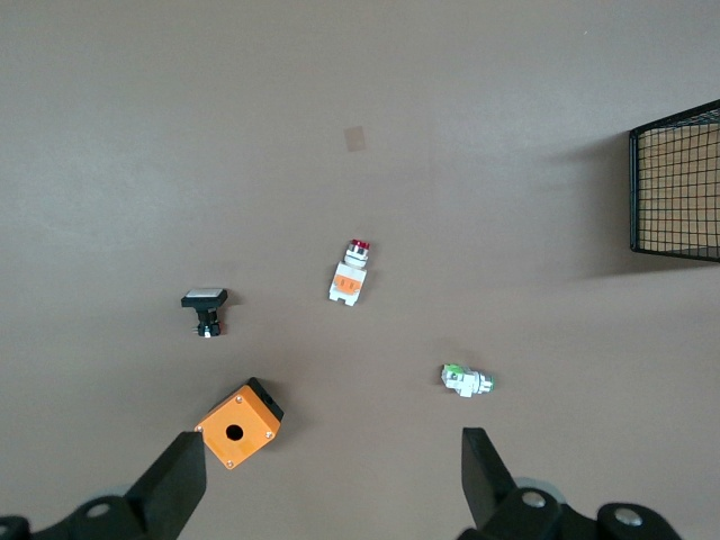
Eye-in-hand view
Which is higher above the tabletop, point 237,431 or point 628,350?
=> It's point 237,431.
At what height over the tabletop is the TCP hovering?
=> The tips are 41.3 cm up.
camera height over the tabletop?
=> It's 56.7 cm up.
